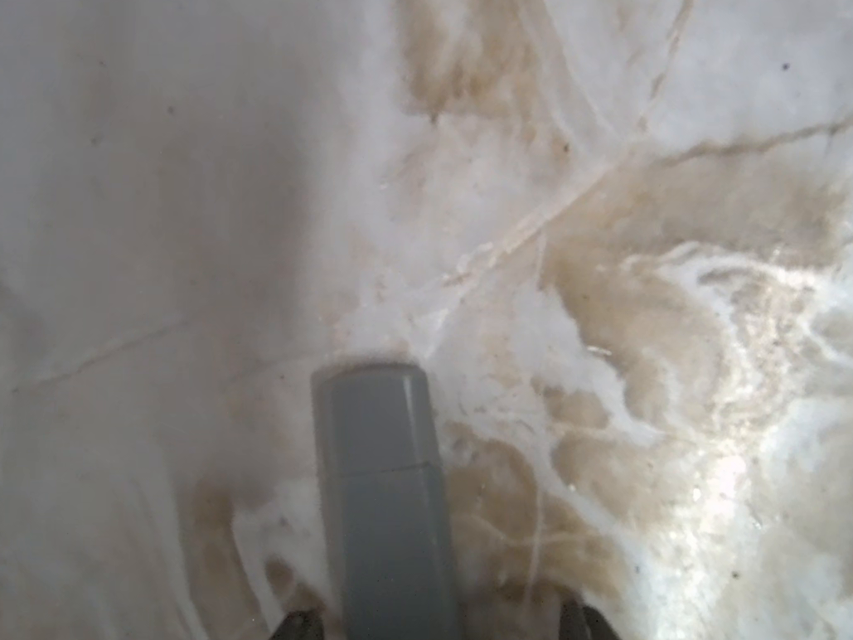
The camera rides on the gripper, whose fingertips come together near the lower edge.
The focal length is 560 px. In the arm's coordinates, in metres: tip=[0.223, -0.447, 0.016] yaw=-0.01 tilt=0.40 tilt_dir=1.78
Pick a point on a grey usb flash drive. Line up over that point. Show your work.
Grey usb flash drive: pixel (390, 535)
Spot straight below the gripper: (447, 630)
Gap right in the picture ≈ -0.008 m
Gap up in the picture ≈ 0.017 m
Picture right, in the arm's axes = (cos(yaw), sin(yaw)) = (cos(-0.01), sin(-0.01)) = (1.000, -0.010)
Picture up, in the arm's axes = (-sin(yaw), cos(yaw)) = (0.010, 1.000)
Move = gap right · picture right + gap up · picture up = -0.008 · (1.000, -0.010) + 0.017 · (0.010, 1.000) = (-0.008, 0.017) m
Goal = tip + move = (0.223, -0.447) + (-0.008, 0.017) = (0.215, -0.430) m
Distance to move = √((-0.008)² + 0.017²) = 0.019 m
Lined up already (within 0.02 m)? 0.019 < 0.02, so yes
